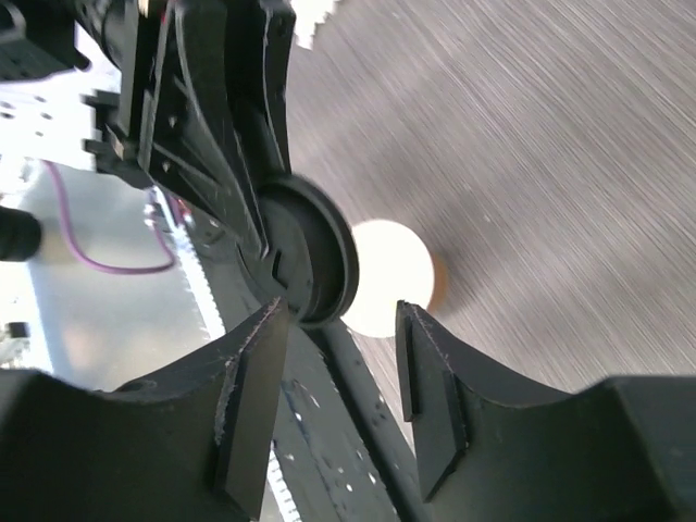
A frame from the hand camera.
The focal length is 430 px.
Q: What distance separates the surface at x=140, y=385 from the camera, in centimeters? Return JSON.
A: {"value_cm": 7.4}
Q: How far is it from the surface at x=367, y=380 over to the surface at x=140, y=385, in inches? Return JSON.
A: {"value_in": 14.6}
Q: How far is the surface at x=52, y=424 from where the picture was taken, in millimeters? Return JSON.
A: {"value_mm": 38}
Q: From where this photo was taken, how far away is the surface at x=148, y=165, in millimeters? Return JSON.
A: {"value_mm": 229}
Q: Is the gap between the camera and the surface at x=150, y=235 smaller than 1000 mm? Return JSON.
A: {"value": true}
